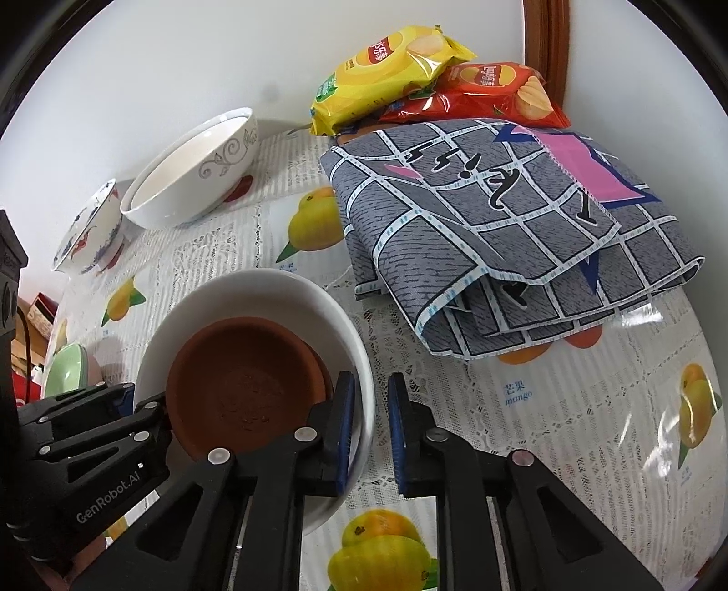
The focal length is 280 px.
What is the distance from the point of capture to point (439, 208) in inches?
5.25

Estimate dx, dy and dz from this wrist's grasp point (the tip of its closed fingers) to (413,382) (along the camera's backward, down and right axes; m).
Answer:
(-0.014, 0.002, 0.022)

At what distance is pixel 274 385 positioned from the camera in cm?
11.8

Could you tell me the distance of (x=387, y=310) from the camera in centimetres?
16.5

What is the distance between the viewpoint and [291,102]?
1.011 ft

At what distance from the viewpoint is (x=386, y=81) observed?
0.201 m

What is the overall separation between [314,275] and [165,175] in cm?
30.7

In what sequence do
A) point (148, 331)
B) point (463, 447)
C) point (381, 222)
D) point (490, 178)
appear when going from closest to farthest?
1. point (463, 447)
2. point (381, 222)
3. point (490, 178)
4. point (148, 331)

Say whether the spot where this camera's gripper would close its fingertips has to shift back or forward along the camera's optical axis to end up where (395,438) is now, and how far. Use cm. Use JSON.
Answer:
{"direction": "back", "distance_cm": 4.7}

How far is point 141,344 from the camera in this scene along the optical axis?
7.57 inches

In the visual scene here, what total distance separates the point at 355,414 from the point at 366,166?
0.444 feet

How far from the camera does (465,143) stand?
0.168 m

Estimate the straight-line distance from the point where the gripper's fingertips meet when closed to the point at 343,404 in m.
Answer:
0.040

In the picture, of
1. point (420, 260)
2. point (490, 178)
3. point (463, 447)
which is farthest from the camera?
point (490, 178)

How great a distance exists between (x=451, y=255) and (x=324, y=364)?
0.069m

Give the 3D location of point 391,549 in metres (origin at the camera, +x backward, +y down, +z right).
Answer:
(-0.103, 0.121, 0.011)

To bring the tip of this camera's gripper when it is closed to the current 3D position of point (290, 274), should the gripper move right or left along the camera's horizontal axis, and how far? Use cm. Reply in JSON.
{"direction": "left", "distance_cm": 3.5}

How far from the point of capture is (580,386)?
12.2 centimetres

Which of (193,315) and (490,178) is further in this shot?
(490,178)

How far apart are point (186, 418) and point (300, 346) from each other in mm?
62

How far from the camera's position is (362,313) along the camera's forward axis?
168mm

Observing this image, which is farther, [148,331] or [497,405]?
[148,331]

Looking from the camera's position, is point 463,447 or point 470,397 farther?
point 470,397

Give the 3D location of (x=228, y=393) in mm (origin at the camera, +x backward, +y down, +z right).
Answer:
(-113, 39, -65)

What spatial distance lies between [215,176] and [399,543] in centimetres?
31.0

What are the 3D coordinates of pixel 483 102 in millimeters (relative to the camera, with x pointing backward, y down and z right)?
(-201, -201, 110)

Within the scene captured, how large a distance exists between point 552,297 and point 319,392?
129 millimetres
